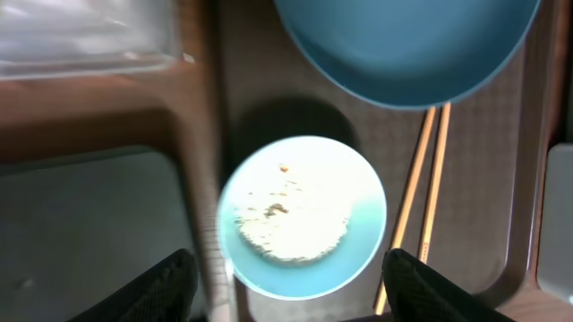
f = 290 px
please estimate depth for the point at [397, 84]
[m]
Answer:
Roughly 0.225m from the viewpoint.
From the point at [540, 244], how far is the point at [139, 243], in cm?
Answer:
approx 39.6cm
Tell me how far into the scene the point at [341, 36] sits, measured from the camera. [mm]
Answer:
It's roughly 230mm from the lens.
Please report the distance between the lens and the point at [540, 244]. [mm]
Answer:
I'd estimate 308mm.
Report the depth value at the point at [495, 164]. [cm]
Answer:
Close to 28.0cm.
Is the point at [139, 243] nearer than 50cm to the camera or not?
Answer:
Yes.
